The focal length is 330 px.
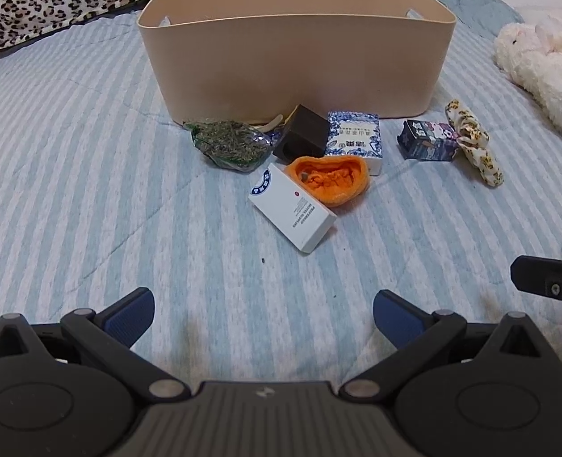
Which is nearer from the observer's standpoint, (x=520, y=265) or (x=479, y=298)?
(x=520, y=265)

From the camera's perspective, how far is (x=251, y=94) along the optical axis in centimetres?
27.3

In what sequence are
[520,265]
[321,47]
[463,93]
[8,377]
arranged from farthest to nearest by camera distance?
[463,93], [321,47], [520,265], [8,377]

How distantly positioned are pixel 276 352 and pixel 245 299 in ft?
0.129

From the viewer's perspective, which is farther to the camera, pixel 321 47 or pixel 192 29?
pixel 321 47

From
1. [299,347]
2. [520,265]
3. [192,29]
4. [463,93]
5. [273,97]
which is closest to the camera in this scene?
[520,265]

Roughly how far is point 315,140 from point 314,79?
5.9cm

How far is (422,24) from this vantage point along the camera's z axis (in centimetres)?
21.9

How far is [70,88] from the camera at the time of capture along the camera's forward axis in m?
0.358

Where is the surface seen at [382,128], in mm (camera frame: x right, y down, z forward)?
(98, -95, 300)

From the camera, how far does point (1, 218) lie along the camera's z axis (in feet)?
0.775

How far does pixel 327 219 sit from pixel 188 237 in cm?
9.8

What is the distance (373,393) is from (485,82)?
44.9cm

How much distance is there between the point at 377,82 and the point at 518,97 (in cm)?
24.7

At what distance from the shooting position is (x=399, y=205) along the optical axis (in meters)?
0.244

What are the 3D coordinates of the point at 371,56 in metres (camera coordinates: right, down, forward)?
(0.077, -0.142, 0.245)

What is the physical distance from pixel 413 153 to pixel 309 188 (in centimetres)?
10.3

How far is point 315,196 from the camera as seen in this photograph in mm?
226

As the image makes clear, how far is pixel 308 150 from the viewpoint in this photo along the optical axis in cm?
25.6

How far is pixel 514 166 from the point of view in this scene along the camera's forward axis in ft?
0.897

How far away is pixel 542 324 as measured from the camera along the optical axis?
18.4 cm

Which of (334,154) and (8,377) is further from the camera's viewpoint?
(334,154)

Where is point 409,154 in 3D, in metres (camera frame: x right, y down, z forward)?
(0.109, -0.061, 0.263)
